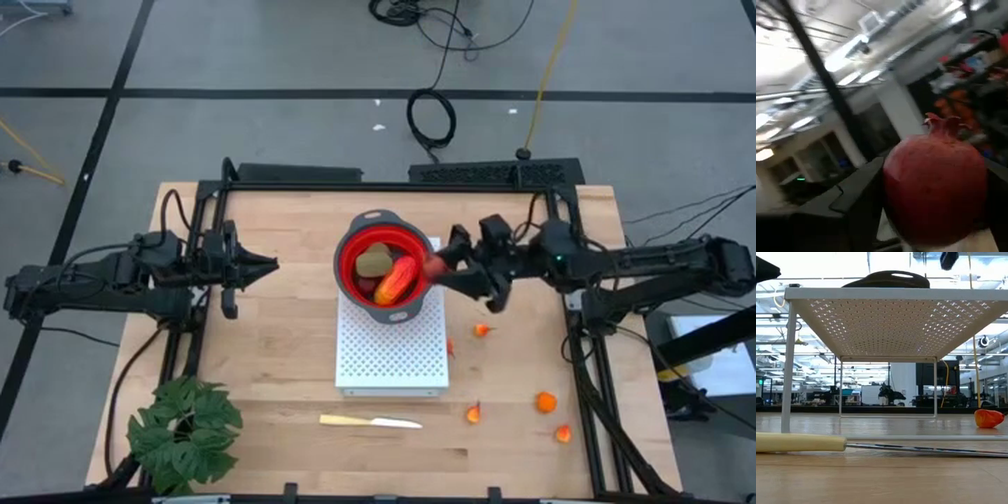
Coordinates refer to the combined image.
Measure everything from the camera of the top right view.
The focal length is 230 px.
measured fingertip distance to the dark red ball at (935, 185): 2.9 cm
